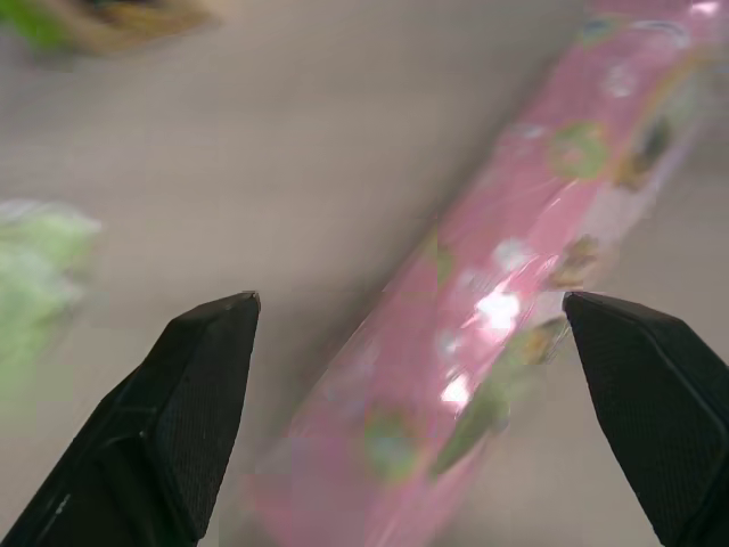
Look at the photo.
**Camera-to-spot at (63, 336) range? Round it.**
Estimated at 26 centimeters.

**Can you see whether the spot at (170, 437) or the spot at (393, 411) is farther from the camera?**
The more distant is the spot at (393, 411).

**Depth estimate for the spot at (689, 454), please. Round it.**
I'd say 6 centimeters.

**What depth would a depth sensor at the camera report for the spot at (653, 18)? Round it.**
It's 16 centimeters away.

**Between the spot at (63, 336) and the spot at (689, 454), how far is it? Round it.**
Close to 30 centimeters.

